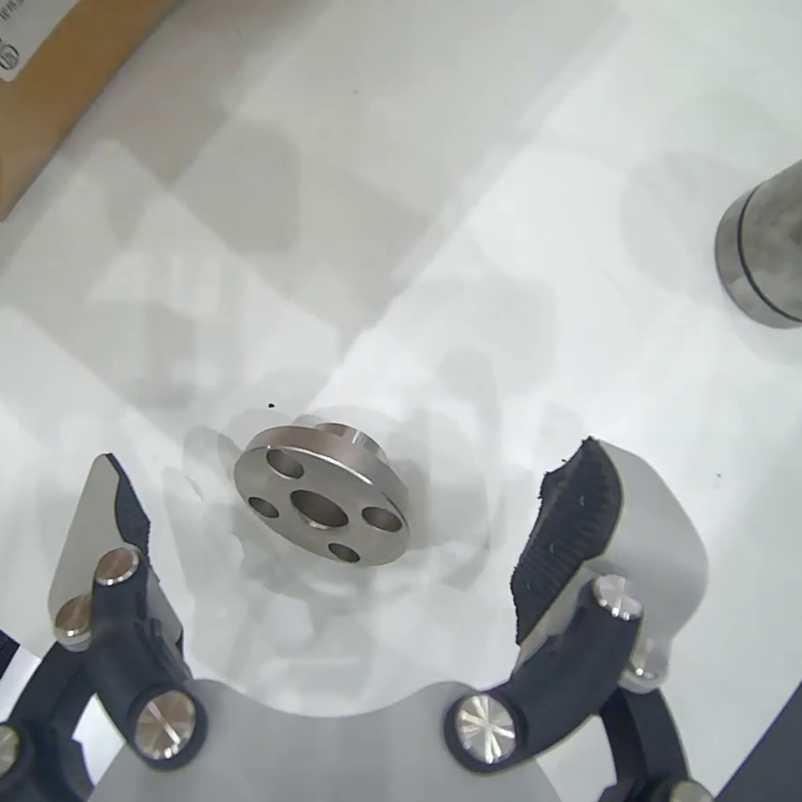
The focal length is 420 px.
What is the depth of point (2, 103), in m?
0.124
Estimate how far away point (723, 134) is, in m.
0.146
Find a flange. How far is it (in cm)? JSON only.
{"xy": [323, 507], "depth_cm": 13.1}
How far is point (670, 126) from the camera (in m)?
0.147
